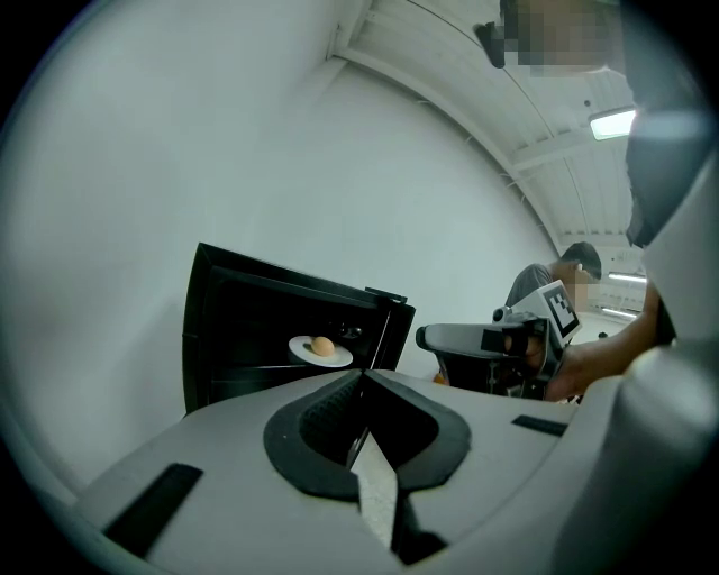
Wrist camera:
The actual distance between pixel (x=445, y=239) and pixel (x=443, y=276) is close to 28.7 cm.
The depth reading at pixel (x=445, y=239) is 119.9 cm.
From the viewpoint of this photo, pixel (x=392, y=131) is 96.5 cm away.
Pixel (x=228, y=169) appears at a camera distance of 62.5 cm.
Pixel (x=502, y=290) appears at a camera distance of 155.9 cm.
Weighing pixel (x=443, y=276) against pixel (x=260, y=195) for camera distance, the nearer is pixel (x=260, y=195).
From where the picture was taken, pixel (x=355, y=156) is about 91.4 cm away.
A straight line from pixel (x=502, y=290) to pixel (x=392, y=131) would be 187.8 cm long.
